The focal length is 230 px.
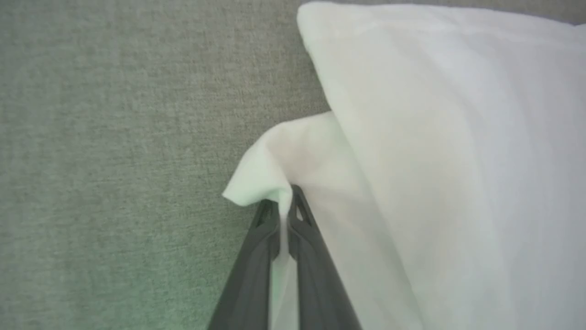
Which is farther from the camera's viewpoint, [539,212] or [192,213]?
[539,212]

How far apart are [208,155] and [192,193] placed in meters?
0.02

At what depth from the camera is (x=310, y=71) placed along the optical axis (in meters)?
0.10

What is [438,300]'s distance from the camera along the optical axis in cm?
9.9

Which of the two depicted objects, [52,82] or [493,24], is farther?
[493,24]

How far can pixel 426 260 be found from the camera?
0.325 ft

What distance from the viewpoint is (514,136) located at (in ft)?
0.37

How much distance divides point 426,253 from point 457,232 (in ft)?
0.06

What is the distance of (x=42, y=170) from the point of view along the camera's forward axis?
85mm

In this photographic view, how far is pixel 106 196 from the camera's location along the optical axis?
87mm

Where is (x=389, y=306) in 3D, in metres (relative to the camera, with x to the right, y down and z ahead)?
(0.043, 0.063, 0.096)

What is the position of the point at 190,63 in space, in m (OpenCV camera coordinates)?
(-0.042, -0.041, 0.094)

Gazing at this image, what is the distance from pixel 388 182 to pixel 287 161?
0.04 m

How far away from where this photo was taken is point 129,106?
9.0 cm

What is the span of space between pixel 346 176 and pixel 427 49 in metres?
0.07

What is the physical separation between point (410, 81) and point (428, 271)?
8.6 centimetres

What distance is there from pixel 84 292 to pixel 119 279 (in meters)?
0.01

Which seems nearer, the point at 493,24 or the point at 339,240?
the point at 339,240

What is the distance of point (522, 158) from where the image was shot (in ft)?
0.37

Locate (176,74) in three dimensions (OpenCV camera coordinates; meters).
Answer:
(-0.048, -0.036, 0.093)

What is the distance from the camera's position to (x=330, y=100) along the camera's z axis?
0.323 ft
